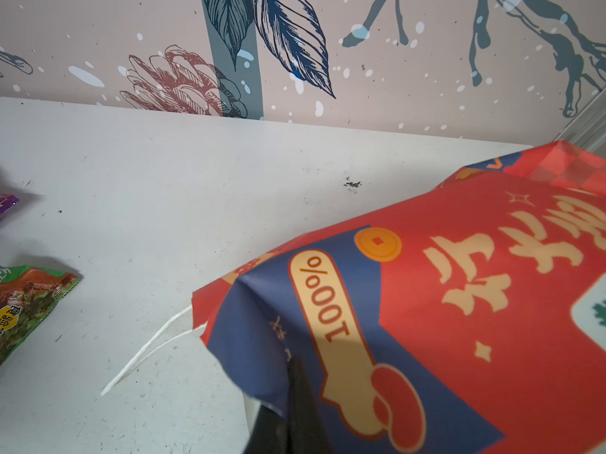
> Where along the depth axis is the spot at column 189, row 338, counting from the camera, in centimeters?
29.0
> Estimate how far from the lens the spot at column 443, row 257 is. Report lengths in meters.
0.105
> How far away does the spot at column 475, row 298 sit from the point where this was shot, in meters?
0.099
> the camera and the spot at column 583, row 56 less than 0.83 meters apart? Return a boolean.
true
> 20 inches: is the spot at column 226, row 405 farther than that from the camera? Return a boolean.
false
